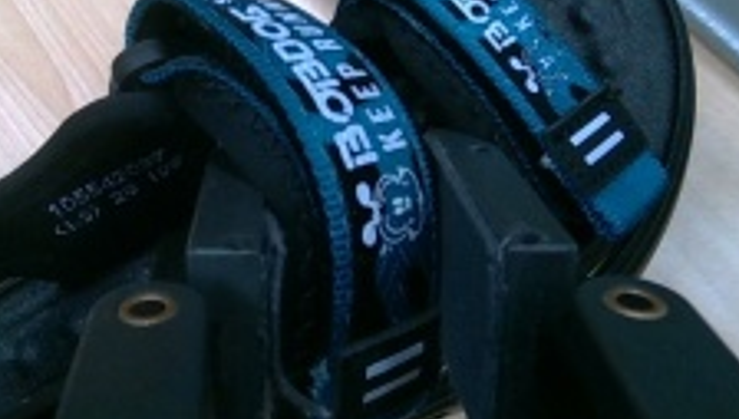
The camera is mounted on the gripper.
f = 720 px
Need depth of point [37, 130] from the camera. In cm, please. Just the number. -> 23.4
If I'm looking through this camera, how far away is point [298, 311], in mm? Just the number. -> 86
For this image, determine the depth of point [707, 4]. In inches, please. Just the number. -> 9.8
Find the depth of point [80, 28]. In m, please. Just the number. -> 0.239
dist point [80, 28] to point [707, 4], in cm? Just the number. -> 21.6
